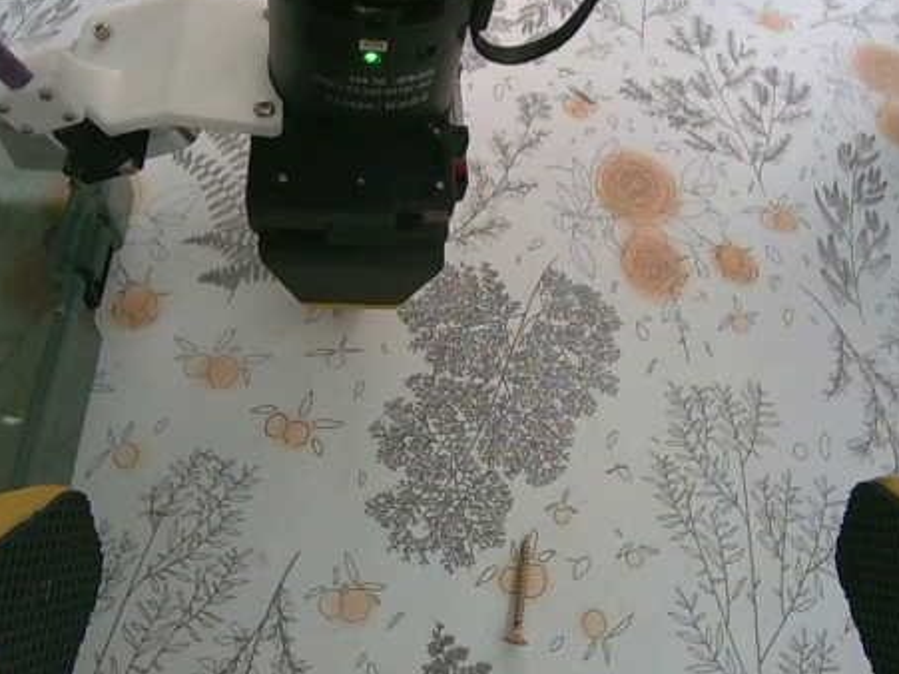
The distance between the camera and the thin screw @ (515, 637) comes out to 25.4 centimeters.
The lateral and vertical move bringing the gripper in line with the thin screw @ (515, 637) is 1.8 centimeters right and 15.7 centimeters down.
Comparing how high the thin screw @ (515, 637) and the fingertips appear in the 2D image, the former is lower.
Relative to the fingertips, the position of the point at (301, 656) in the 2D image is lower.
